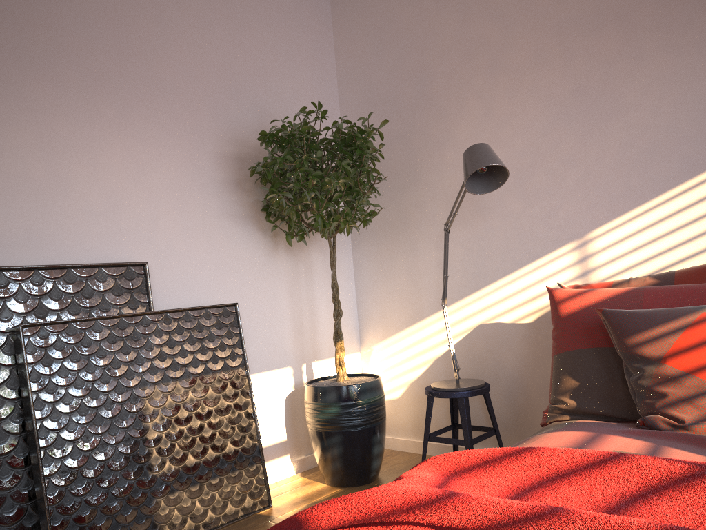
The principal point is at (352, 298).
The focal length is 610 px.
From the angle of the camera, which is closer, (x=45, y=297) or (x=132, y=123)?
(x=45, y=297)

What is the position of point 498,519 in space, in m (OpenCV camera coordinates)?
(0.25, 0.38, 1.06)

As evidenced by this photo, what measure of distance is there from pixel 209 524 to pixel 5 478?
0.87m

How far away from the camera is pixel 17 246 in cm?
249

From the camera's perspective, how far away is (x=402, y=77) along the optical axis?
3593mm

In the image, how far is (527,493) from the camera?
129 centimetres

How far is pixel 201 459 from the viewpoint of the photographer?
2.78m

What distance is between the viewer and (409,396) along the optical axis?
374cm

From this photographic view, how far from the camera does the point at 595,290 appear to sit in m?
2.41

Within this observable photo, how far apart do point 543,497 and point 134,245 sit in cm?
224

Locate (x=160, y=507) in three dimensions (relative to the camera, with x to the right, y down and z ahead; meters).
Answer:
(-0.82, 0.89, 2.60)

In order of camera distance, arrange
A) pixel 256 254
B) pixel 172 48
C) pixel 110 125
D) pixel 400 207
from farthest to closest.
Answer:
pixel 400 207, pixel 256 254, pixel 172 48, pixel 110 125

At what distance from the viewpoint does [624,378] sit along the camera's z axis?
84.0 inches

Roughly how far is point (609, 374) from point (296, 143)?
1821 mm

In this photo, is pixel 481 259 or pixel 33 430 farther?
pixel 481 259

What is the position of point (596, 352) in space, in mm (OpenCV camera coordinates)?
(888, 196, 2230)

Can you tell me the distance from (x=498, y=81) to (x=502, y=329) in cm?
130

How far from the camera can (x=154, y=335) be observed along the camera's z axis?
272cm

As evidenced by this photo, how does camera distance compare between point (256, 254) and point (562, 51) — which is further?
point (256, 254)

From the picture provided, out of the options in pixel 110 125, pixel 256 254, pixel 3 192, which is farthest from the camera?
pixel 256 254

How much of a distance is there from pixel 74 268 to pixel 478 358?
209 cm

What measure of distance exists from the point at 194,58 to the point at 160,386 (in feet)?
5.55

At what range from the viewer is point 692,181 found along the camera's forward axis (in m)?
2.61
